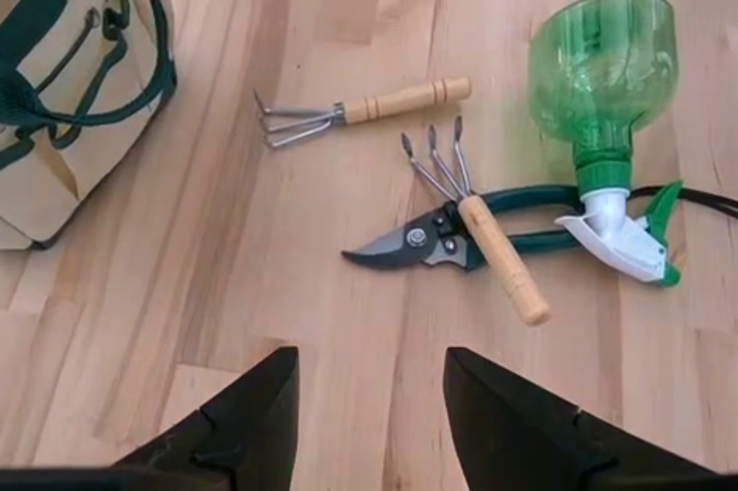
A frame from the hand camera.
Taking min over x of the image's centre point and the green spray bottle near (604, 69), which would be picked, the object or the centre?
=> The centre.
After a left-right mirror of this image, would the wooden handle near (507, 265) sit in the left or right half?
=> Left.
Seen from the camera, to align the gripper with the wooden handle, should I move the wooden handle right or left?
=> Left.
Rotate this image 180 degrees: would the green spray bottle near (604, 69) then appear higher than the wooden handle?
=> No.
